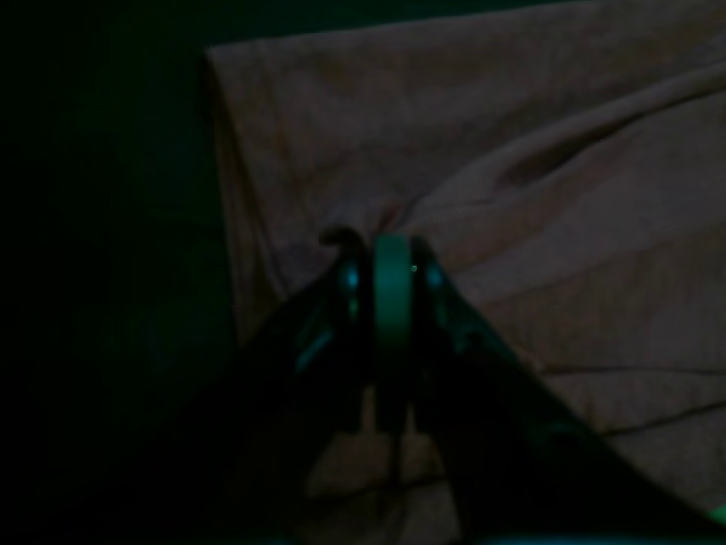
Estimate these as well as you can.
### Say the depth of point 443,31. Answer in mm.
176 millimetres

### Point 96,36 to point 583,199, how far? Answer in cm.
19.0 centimetres

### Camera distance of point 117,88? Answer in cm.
15.9 centimetres

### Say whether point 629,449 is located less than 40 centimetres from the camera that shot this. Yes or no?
yes

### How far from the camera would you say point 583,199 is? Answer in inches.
7.6 inches

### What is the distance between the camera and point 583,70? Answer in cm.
18.8 centimetres

